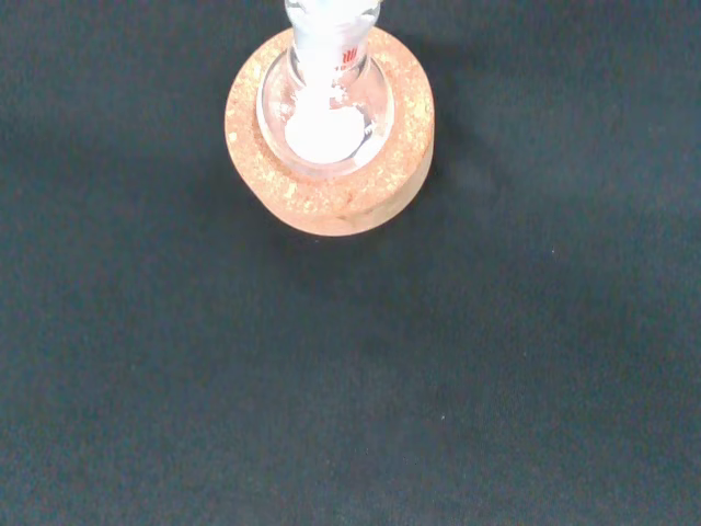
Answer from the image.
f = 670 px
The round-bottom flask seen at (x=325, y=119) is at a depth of 22.9 centimeters.
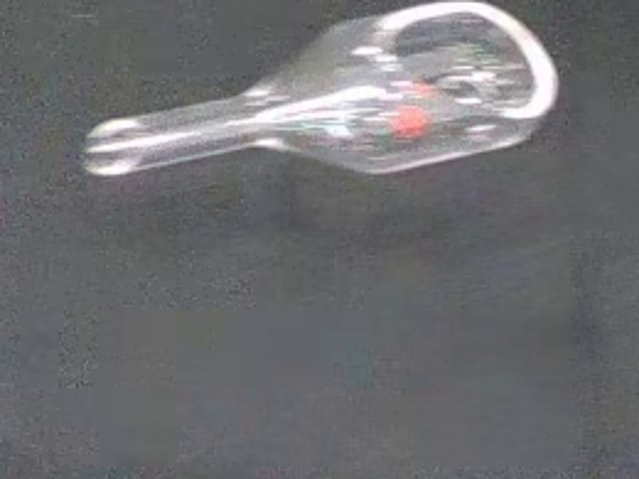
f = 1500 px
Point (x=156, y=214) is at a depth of 33.3 centimeters.
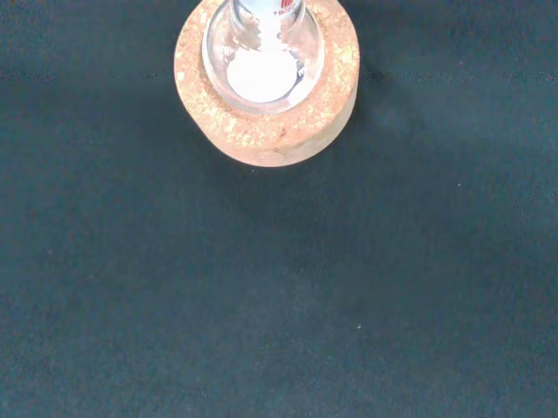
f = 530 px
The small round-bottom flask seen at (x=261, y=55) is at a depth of 20.1 centimeters.
